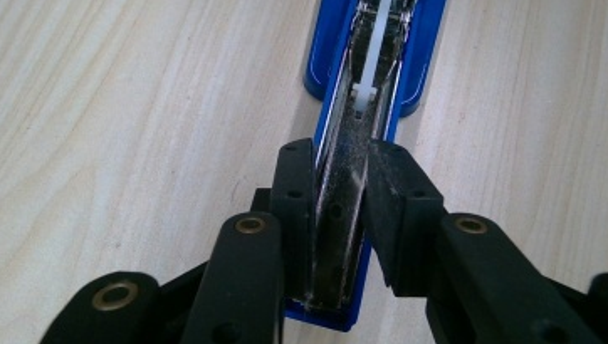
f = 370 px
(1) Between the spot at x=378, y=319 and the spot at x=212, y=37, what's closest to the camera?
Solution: the spot at x=378, y=319
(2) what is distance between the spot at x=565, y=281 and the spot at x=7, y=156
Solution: around 228 mm
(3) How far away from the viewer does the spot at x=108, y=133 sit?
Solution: around 153 mm
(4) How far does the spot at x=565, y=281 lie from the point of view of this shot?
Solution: around 139 mm
